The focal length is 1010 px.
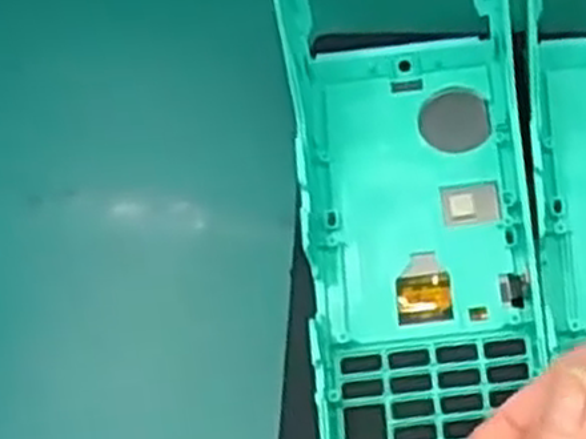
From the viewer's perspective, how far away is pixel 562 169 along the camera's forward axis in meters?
0.34

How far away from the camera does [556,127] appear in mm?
350

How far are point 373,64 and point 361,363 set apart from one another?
113 millimetres

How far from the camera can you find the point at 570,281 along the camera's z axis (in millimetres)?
328

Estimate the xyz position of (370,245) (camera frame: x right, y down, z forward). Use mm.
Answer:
(27, 9, 349)

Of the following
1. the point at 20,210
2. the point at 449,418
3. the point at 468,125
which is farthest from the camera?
the point at 20,210

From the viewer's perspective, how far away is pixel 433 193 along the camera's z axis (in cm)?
35.3

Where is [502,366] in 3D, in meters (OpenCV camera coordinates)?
(0.069, 0.049, 0.326)

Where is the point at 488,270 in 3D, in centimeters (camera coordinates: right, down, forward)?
(6.6, 1.7, 33.7)

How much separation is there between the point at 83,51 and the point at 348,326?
364 millimetres

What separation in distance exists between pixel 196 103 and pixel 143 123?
0.04 meters

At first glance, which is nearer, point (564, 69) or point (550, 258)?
point (550, 258)

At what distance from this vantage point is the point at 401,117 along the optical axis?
1.205ft

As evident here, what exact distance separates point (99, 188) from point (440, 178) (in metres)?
0.35

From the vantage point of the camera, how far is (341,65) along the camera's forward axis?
37.8 centimetres

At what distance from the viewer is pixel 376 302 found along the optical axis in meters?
0.34

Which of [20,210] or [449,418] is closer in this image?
[449,418]

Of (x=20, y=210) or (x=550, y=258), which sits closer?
(x=550, y=258)

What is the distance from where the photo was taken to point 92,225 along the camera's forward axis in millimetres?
654

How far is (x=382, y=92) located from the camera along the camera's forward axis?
37.2 cm

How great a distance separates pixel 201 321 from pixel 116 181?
106mm

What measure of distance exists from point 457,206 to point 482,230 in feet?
0.04

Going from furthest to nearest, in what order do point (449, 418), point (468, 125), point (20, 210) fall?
1. point (20, 210)
2. point (468, 125)
3. point (449, 418)
